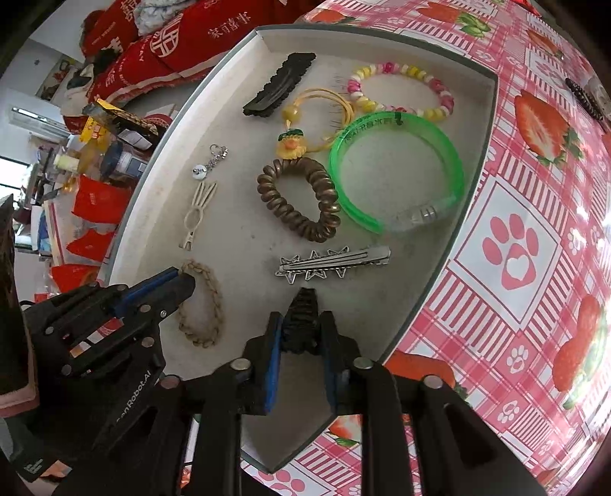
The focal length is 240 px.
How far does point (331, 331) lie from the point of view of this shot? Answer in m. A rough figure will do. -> 0.10 meters
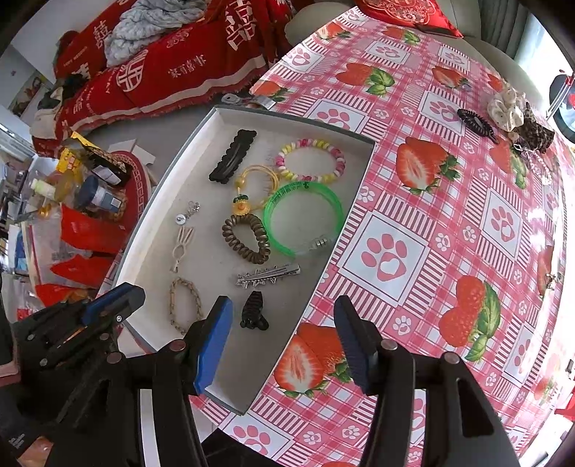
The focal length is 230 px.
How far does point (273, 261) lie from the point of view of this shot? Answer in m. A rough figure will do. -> 0.22 meters
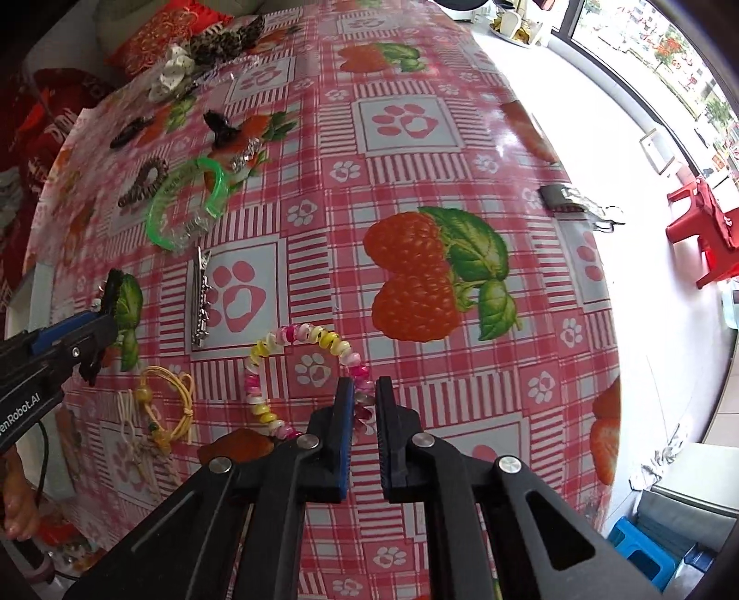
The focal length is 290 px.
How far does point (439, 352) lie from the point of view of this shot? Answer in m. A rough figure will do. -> 0.15 meters
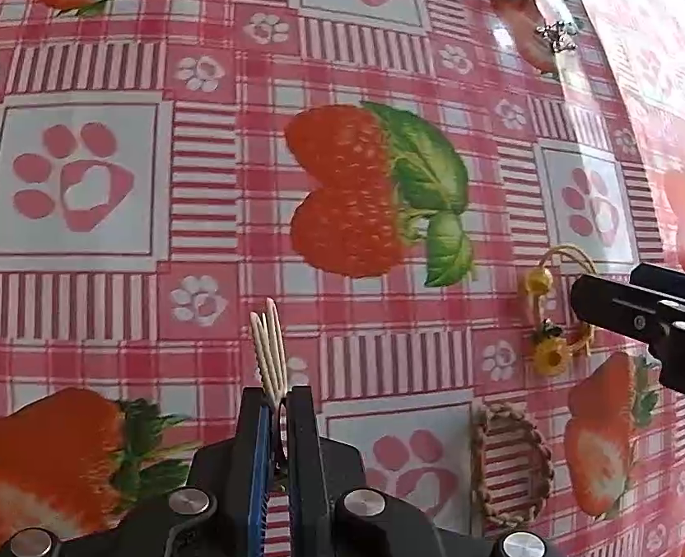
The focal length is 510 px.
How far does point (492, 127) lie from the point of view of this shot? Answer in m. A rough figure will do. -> 0.24 meters
